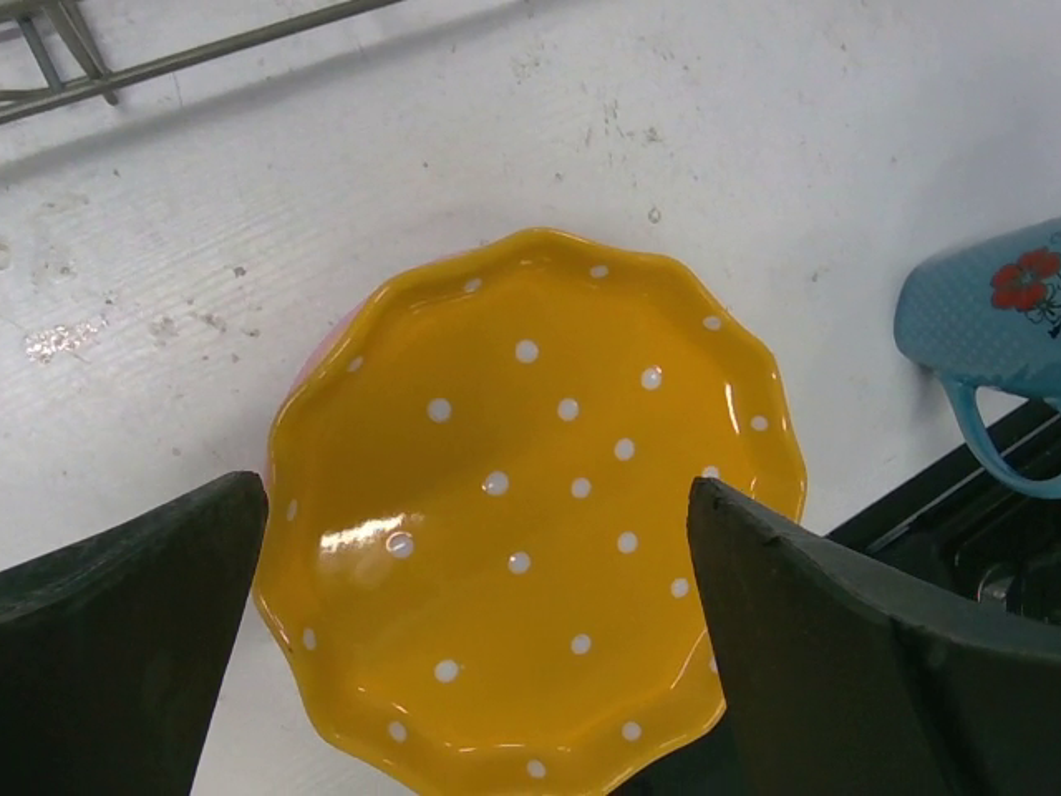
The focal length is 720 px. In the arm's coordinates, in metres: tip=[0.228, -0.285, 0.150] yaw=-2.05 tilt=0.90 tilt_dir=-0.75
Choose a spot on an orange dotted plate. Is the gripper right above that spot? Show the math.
Orange dotted plate: at (509, 415)
Spot straight below the gripper: (396, 450)
Error right in the picture ≈ 0.038 m
Error up in the picture ≈ 0.011 m
Picture right, in the arm's axes = (cos(yaw), sin(yaw)) = (cos(-2.05), sin(-2.05)) = (-0.461, -0.887)
Picture up, in the arm's axes = (-sin(yaw), cos(yaw)) = (0.887, -0.461)
Move = error right × picture right + error up × picture up = 0.038 × (-0.461, -0.887) + 0.011 × (0.887, -0.461) = (-0.008, -0.039) m
Goal = tip + move = (0.228, -0.285) + (-0.008, -0.039) = (0.220, -0.324) m
Length of the move = √((-0.008)² + (-0.039)²) = 0.040 m
Lined up (within 0.02 m)? 0.040 ≥ 0.02, so no
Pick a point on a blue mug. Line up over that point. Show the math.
Blue mug: at (1051, 314)
Spot straight below the gripper: (396, 450)
Error right in the picture ≈ 0.240 m
Error up in the picture ≈ 0.050 m
Picture right, in the arm's axes = (cos(yaw), sin(yaw)) = (cos(-2.05), sin(-2.05)) = (-0.461, -0.887)
Picture up, in the arm's axes = (-sin(yaw), cos(yaw)) = (0.887, -0.461)
Move = error right × picture right + error up × picture up = 0.240 × (-0.461, -0.887) + 0.050 × (0.887, -0.461) = (-0.066, -0.236) m
Goal = tip + move = (0.228, -0.285) + (-0.066, -0.236) = (0.162, -0.521) m
Length of the move = √((-0.066)² + (-0.236)²) = 0.245 m
Already lined up (within 0.02 m)? 0.245 ≥ 0.02, so no
